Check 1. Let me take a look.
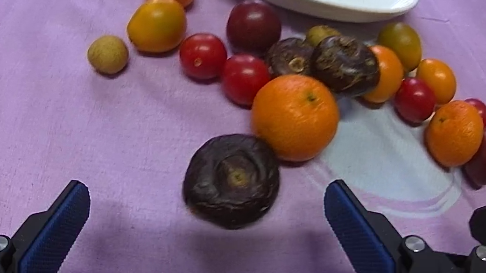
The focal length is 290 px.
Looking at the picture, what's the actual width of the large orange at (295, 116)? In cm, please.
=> Somewhere near 4.3 cm.
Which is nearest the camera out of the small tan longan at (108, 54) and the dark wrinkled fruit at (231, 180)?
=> The dark wrinkled fruit is closest.
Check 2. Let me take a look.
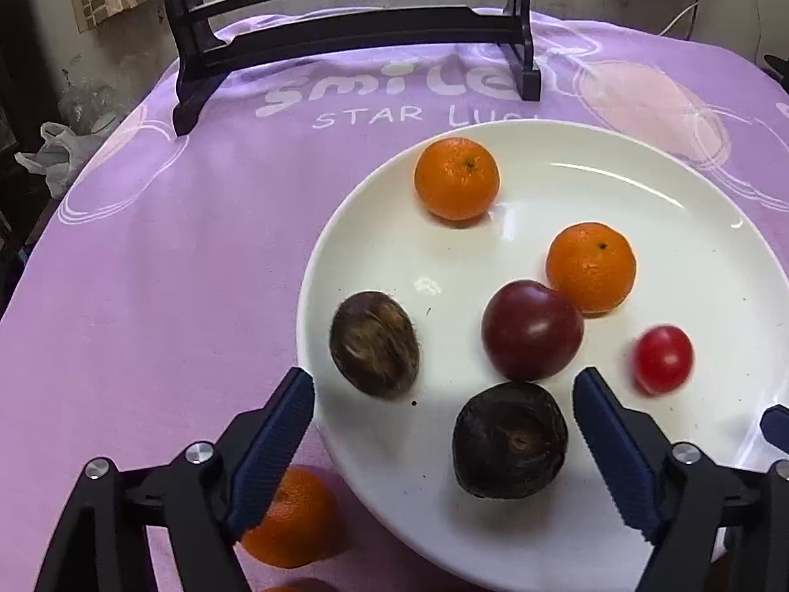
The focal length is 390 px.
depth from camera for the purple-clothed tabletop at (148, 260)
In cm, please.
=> Close to 20.7 cm.
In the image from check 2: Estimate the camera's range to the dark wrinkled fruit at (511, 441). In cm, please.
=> The camera is 12.8 cm from the dark wrinkled fruit at (511, 441).
